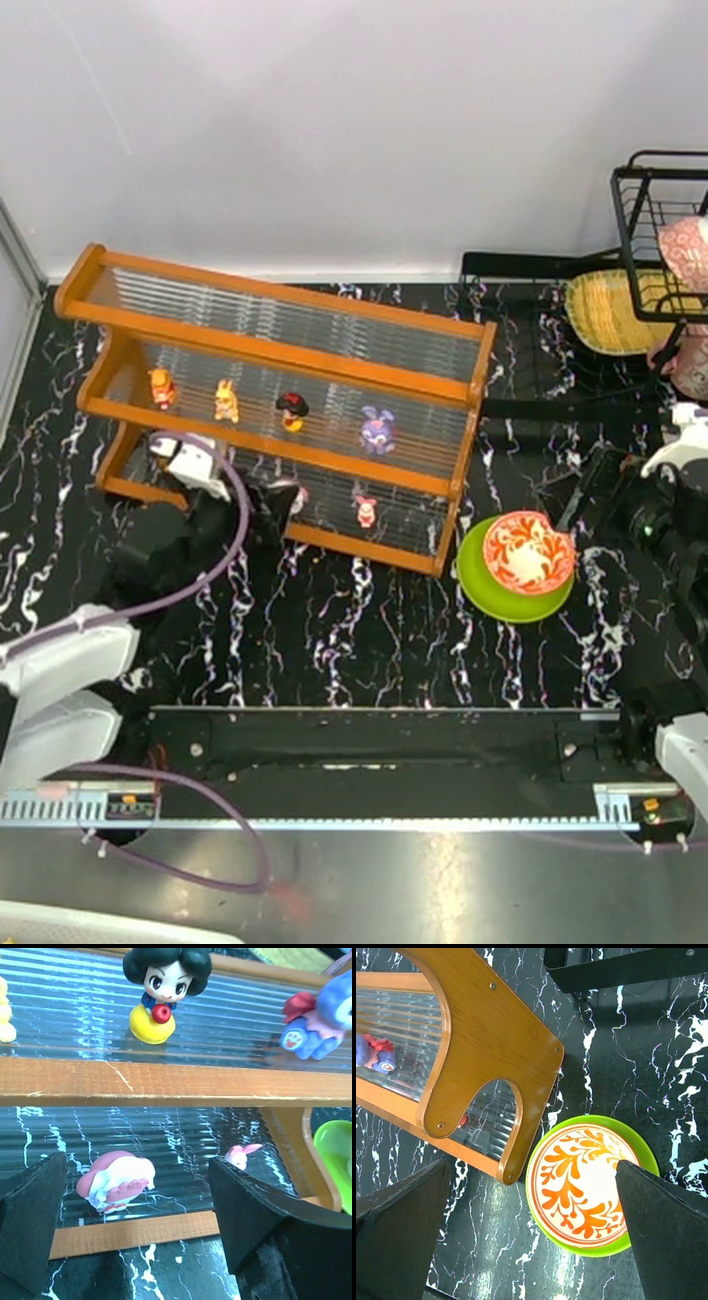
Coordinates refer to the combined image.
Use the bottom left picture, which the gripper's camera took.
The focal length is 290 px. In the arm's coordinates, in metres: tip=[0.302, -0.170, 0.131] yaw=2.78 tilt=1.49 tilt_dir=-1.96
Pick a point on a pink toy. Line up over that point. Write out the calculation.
Pink toy: at (117, 1182)
Spot straight below the gripper: (118, 1202)
Gap right in the image: about -0.003 m
Gap up in the image: about 0.010 m
Image right, in the arm's axes = (cos(yaw), sin(yaw)) = (cos(2.78), sin(2.78)) = (-0.935, 0.354)
Image up, in the arm's axes = (-sin(yaw), cos(yaw)) = (-0.354, -0.935)
Move = gap right * image right + gap up * image up = -0.003 * (-0.935, 0.354) + 0.010 * (-0.354, -0.935) = (-0.001, -0.010) m
New position = tip + move = (0.302, -0.170) + (-0.001, -0.010) = (0.301, -0.180) m
Distance to move = sqrt((-0.001)^2 + (-0.010)^2) = 0.010 m
Lined up to begin with (within 0.02 m)? 0.010 < 0.02, so yes
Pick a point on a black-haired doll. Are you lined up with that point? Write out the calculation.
Black-haired doll: at (167, 985)
Spot straight below the gripper: (118, 1202)
Gap right in the image: about -0.003 m
Gap up in the image: about 0.054 m
Image right, in the arm's axes = (cos(yaw), sin(yaw)) = (cos(2.78), sin(2.78)) = (-0.935, 0.354)
Image up, in the arm's axes = (-sin(yaw), cos(yaw)) = (-0.354, -0.935)
Move = gap right * image right + gap up * image up = -0.003 * (-0.935, 0.354) + 0.054 * (-0.354, -0.935) = (-0.016, -0.052) m
New position = tip + move = (0.302, -0.170) + (-0.016, -0.052) = (0.286, -0.222) m
Distance to move = sqrt((-0.016)^2 + (-0.052)^2) = 0.054 m
Lined up (within 0.02 m)? 0.054 >= 0.02, so no
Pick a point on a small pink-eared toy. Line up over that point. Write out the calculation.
Small pink-eared toy: at (242, 1156)
Spot straight below the gripper: (118, 1202)
Gap right in the image: about 0.106 m
Gap up in the image: about 0.052 m
Image right, in the arm's axes = (cos(yaw), sin(yaw)) = (cos(2.78), sin(2.78)) = (-0.935, 0.354)
Image up, in the arm's axes = (-sin(yaw), cos(yaw)) = (-0.354, -0.935)
Move = gap right * image right + gap up * image up = 0.106 * (-0.935, 0.354) + 0.052 * (-0.354, -0.935) = (-0.118, -0.011) m
New position = tip + move = (0.302, -0.170) + (-0.118, -0.011) = (0.184, -0.181) m
Distance to move = sqrt((-0.118)^2 + (-0.011)^2) = 0.119 m
Lined up to begin with (within 0.02 m)? 0.119 >= 0.02, so no
